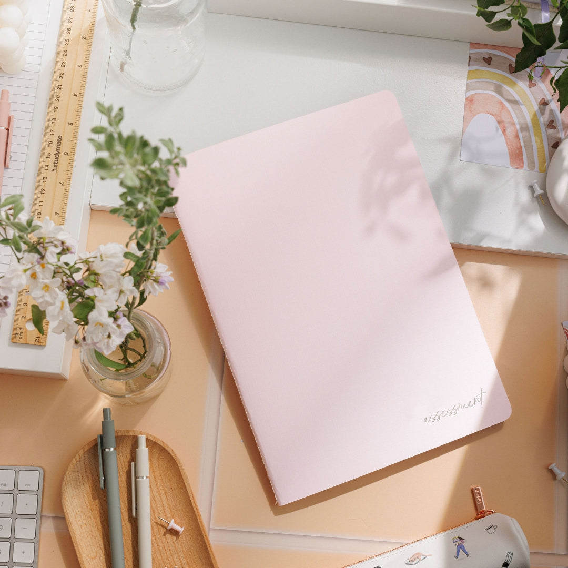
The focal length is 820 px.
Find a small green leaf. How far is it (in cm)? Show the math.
Position in the image: (535, 49)
Endpoints: (515, 71), (551, 25)
Size in pixels = √((551 − 515)² + (71 − 25)²) = 58 px
Actual size ≈ 4.9 cm
Distance = focal length × actual size / size in pixels = 820 × 4.9 / 58 = 69.3 cm
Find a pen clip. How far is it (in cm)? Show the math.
Position in the image: (100, 460)
Endpoints: (99, 434), (102, 488)
Size in pixels = √((102 − 99)² + (488 − 434)²) = 54 px
Actual size ≈ 4.4 cm
Distance = focal length × actual size / size in pixels = 820 × 4.4 / 54 = 66.8 cm
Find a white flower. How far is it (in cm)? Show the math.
Position in the image: (105, 331)
Endpoints: (84, 335), (132, 326)
Size in pixels = √((132 − 84)² + (335 − 326)²) = 49 px
Actual size ≈ 3.0 cm
Distance = focal length × actual size / size in pixels = 820 × 3.0 / 49 = 50.2 cm
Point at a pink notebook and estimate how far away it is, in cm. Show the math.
Position in the image: (337, 296)
Endpoints: (277, 125), (391, 463)
Size in pixels = √((391 − 277)² + (463 − 125)²) = 357 px
Actual size ≈ 30.3 cm
Distance = focal length × actual size / size in pixels = 820 × 30.3 / 357 = 69.6 cm
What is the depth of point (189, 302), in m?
0.712
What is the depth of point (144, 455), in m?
0.668
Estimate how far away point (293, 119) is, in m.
0.721
